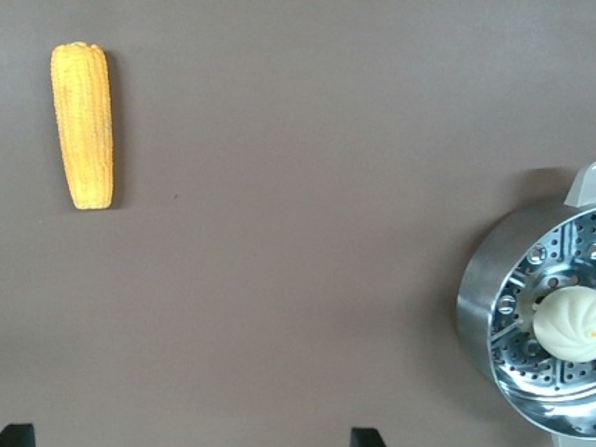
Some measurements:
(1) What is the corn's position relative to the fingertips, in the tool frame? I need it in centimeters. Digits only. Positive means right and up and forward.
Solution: -12.4, 16.8, 34.3
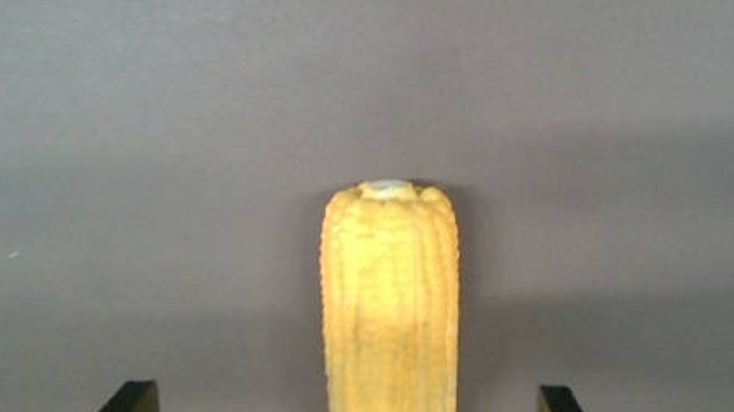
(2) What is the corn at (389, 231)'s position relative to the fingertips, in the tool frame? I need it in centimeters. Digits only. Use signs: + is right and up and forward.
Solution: 0.9, 3.1, 6.1
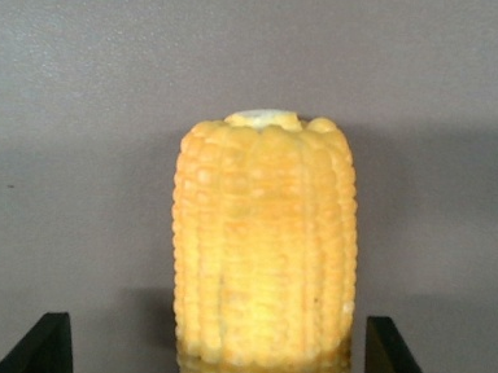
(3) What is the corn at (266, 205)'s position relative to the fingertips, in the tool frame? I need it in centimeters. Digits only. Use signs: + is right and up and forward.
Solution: 1.3, 5.0, -3.6
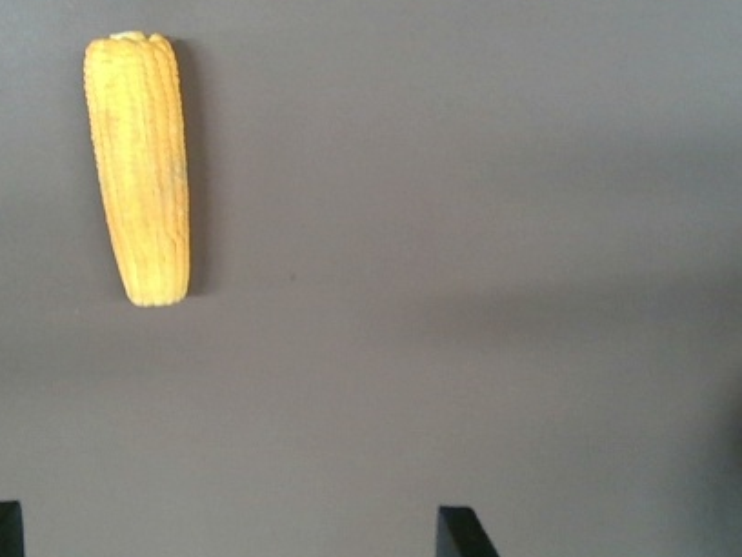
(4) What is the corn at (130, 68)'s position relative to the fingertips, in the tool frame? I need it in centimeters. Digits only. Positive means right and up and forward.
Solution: -6.7, 13.9, 22.3
